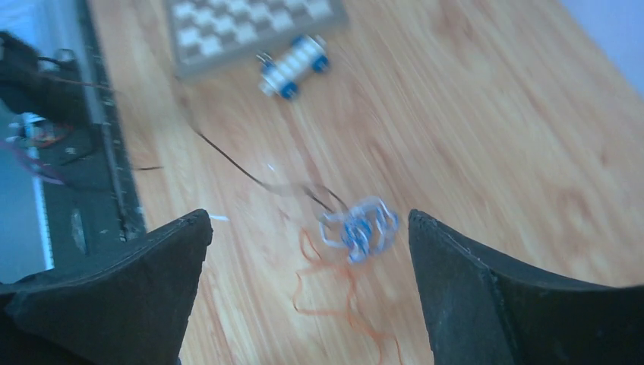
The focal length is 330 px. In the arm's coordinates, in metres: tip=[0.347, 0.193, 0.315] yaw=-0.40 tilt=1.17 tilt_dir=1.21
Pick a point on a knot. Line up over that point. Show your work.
Knot: pixel (358, 229)
Going straight down, the gripper lands at: (341, 258)
Gap right in the picture: about 0.025 m
Gap up in the picture: about 0.038 m
Picture right, in the arm's axes = (cos(yaw), sin(yaw)) = (cos(-0.40), sin(-0.40)) = (0.921, -0.389)
Picture up, in the arm's axes = (-sin(yaw), cos(yaw)) = (0.389, 0.921)
Move = gap right * picture right + gap up * picture up = 0.025 * (0.921, -0.389) + 0.038 * (0.389, 0.921) = (0.038, 0.025) m
Goal = tip + move = (0.347, 0.193) + (0.038, 0.025) = (0.385, 0.218) m
Length of the move = sqrt(0.038^2 + 0.025^2) = 0.045 m
Lined up before the move (within 0.02 m)? 0.045 >= 0.02, so no
